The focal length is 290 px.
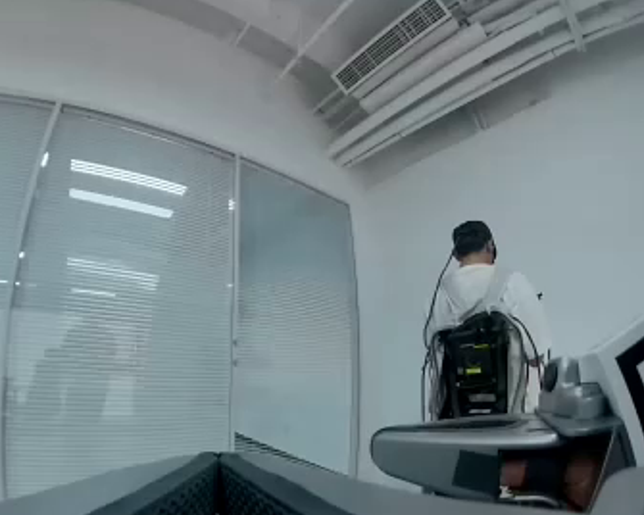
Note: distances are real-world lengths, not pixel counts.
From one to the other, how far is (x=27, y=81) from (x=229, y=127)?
1287 millimetres

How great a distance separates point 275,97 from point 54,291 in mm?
2247

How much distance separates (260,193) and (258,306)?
0.765 metres

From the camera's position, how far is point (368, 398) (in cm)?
215.0

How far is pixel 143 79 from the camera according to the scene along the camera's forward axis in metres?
1.510

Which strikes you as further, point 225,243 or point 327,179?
point 327,179

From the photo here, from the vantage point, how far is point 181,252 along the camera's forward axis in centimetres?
139.4

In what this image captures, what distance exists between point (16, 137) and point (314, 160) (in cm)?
207.7

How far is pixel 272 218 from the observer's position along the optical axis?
1.925 meters

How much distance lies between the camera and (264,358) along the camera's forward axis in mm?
1581

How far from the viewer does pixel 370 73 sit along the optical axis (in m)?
2.039

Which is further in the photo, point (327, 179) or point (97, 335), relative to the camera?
point (327, 179)

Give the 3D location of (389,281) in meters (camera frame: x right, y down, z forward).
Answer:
(0.557, 0.190, 2.512)

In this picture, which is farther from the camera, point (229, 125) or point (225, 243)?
point (229, 125)

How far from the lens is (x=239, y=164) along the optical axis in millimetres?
1852

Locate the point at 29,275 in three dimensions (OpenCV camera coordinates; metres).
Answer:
(-1.204, 0.023, 0.817)

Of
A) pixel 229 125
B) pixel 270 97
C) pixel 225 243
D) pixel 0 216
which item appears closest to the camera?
pixel 0 216

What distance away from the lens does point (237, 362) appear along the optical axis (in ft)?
4.748

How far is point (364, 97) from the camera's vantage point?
2.268 m

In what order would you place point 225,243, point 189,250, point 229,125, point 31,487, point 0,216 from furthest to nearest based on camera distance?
point 229,125, point 225,243, point 189,250, point 0,216, point 31,487

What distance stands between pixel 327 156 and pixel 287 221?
0.924 m

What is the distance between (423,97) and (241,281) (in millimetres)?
1932

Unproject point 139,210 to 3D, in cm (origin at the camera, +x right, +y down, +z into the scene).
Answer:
(-89.9, -27.7, 128.8)
